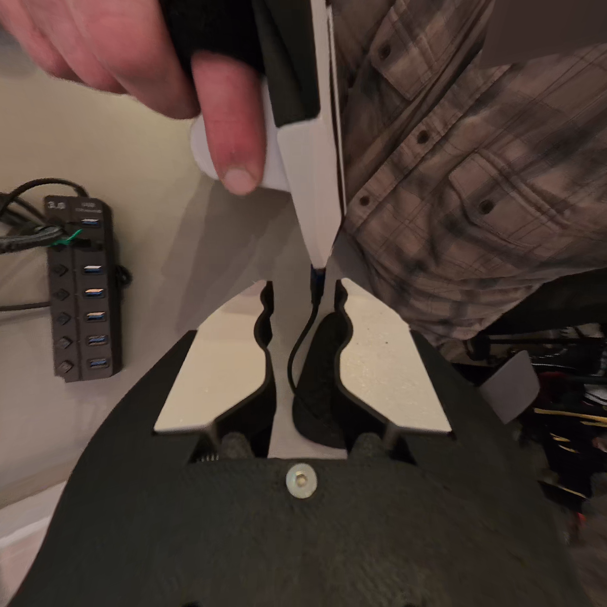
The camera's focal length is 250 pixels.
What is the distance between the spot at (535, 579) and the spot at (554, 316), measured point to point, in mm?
773mm.
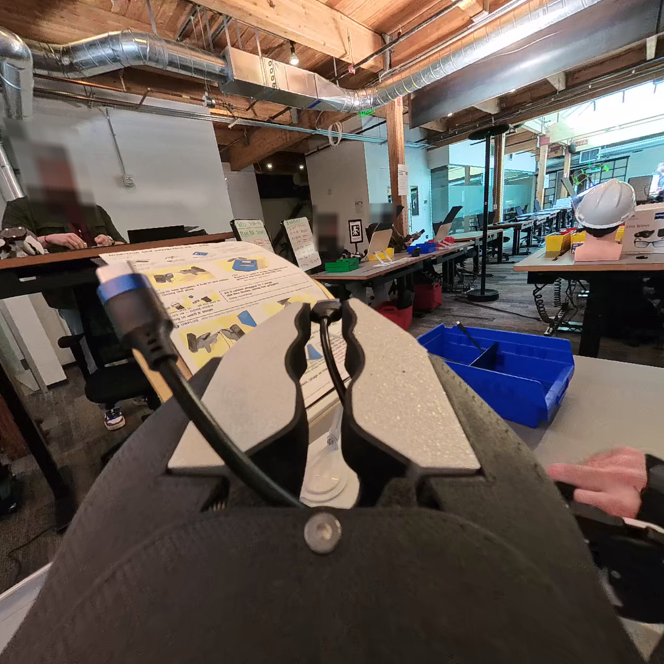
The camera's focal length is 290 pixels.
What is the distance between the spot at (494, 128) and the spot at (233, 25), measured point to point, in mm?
3068mm.
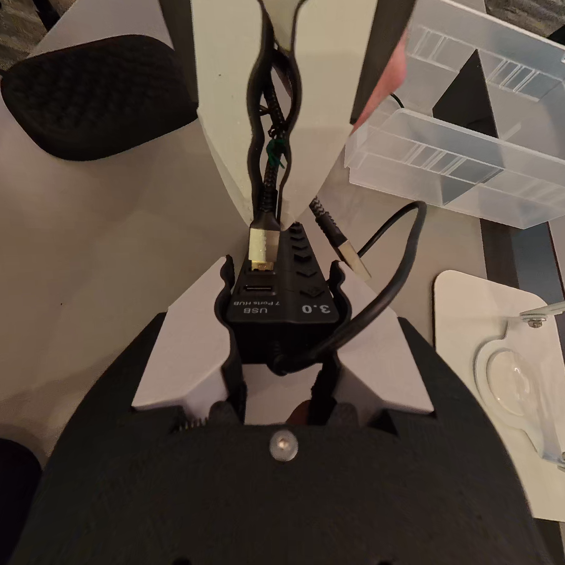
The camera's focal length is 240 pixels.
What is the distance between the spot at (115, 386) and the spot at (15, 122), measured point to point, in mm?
332mm.
